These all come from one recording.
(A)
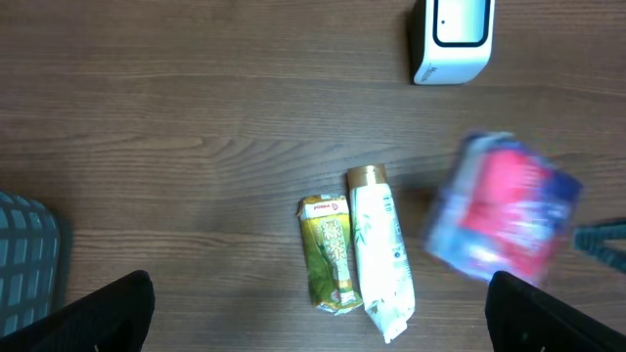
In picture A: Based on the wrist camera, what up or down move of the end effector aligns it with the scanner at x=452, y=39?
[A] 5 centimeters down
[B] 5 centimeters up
[B] 5 centimeters up
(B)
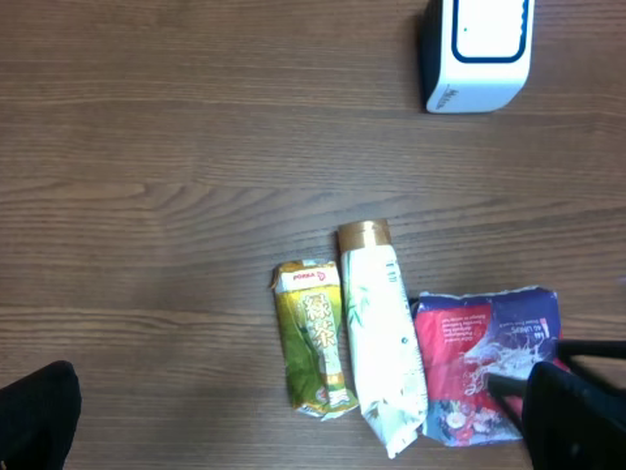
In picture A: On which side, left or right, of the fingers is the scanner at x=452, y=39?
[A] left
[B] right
[B] right
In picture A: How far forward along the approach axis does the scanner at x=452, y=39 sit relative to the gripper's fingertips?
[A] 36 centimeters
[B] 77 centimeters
[A] 36 centimeters
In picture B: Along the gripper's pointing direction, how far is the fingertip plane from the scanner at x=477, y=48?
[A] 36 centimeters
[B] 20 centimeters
[A] 36 centimeters
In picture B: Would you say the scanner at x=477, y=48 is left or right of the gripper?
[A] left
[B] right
[B] right
